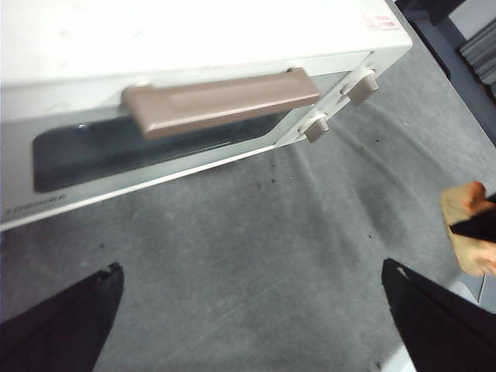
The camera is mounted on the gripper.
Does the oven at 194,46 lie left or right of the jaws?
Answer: left
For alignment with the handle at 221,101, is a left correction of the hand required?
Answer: yep
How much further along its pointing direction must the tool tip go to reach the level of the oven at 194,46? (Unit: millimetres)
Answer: about 106 millimetres
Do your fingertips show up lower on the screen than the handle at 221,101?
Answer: yep
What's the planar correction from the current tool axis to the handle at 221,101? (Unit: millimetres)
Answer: 20 millimetres to the left, then 45 millimetres up
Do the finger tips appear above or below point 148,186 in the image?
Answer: below
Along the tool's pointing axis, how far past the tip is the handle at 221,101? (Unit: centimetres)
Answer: about 10.4 centimetres
